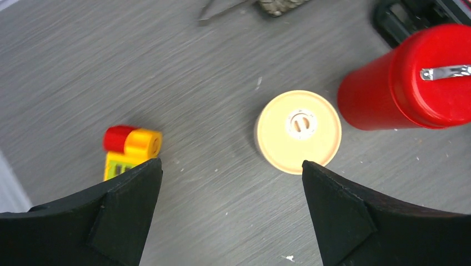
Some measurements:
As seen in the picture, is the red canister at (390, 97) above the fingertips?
Yes.
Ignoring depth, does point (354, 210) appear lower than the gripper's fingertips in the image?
Yes.
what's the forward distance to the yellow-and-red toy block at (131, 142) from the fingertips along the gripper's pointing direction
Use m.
Approximately 0.128m.
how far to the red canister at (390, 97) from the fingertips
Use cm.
Approximately 21.7cm.
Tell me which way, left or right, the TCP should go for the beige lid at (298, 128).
Right.
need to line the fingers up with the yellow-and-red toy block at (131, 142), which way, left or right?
Left.
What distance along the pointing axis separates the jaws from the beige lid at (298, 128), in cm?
Approximately 13.5cm.
